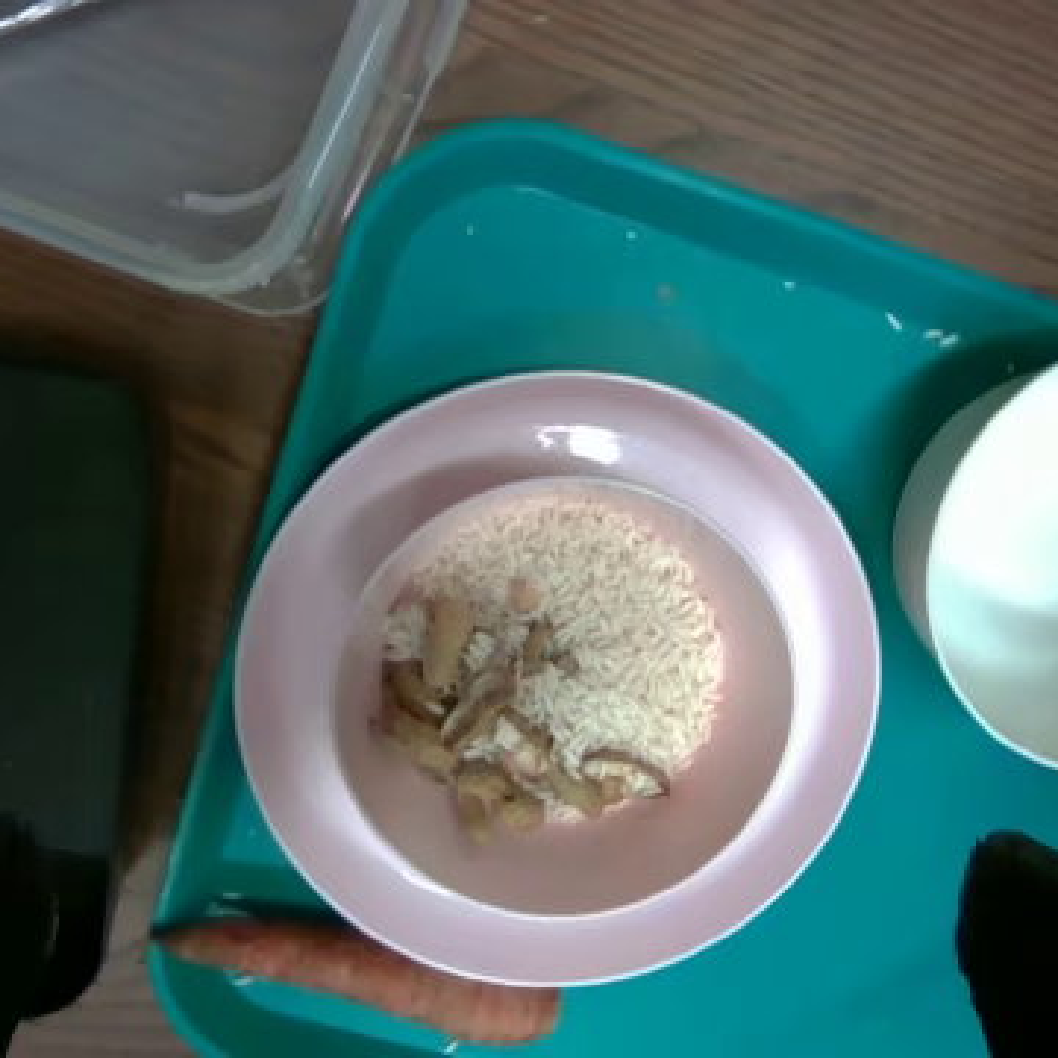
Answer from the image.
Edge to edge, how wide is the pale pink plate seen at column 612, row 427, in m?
Just about 0.185 m.

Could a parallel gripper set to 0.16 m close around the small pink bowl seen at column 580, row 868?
Yep.

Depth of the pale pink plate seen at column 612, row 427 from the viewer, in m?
0.267 m, roughly.

